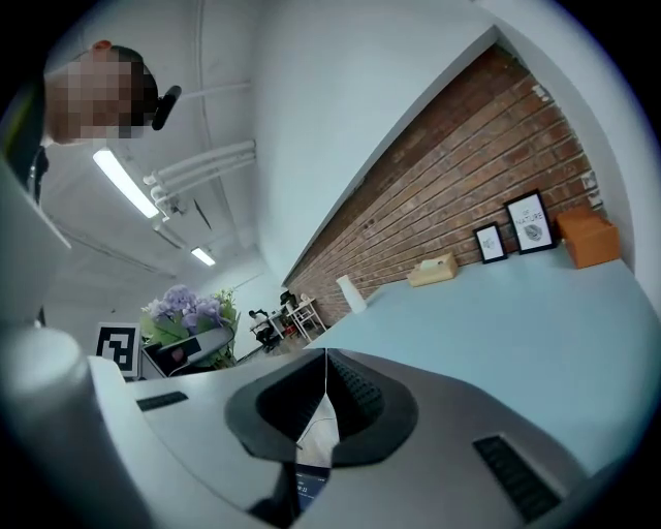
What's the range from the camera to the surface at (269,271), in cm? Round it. It's roughly 482 centimetres from the lens.
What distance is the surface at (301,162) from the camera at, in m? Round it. The surface at (301,162) sits about 1.03 metres away.
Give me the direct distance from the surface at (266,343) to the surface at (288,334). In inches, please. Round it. My estimate is 26 inches.
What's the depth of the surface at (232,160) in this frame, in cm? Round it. It's about 147 centimetres away.
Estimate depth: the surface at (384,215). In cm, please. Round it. About 89 centimetres from the camera.
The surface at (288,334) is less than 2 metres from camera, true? nope
